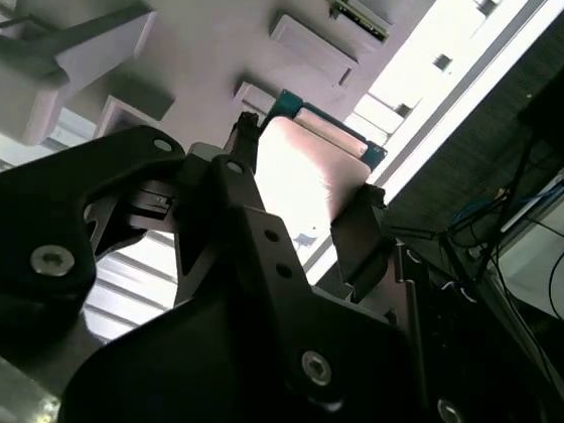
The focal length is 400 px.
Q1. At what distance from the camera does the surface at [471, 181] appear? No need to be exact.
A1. 127cm.

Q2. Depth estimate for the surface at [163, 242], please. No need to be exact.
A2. 35cm.

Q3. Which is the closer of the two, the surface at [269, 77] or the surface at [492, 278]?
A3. The surface at [269, 77].

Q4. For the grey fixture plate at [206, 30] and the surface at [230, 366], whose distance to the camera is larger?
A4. The grey fixture plate at [206, 30].

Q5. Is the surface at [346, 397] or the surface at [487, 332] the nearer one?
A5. The surface at [346, 397].

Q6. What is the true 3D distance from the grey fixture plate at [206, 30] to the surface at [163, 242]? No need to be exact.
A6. 18cm.

